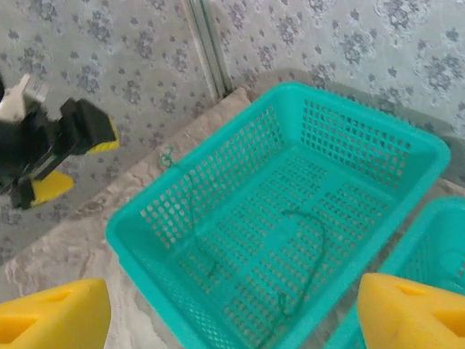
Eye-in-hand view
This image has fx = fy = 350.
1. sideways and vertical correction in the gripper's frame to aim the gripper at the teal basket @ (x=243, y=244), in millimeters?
It's 19 mm to the right and 242 mm down in the gripper's frame.
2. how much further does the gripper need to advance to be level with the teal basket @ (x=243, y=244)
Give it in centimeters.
32.1 cm more.
